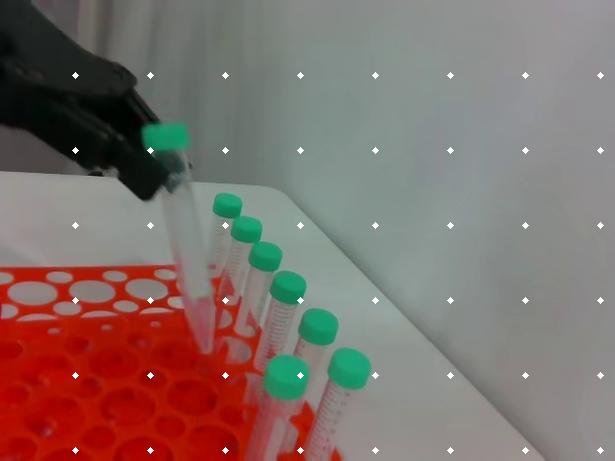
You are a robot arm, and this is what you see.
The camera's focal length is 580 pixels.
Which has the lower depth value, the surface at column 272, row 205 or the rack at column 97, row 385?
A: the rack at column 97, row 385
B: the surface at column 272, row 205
A
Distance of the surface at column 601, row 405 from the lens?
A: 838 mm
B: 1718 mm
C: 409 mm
C
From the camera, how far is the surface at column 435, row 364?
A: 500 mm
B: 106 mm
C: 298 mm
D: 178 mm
A
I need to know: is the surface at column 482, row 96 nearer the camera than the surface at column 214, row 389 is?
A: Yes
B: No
B
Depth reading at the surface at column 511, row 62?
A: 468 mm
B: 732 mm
A
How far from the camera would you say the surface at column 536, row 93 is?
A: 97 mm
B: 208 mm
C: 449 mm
C
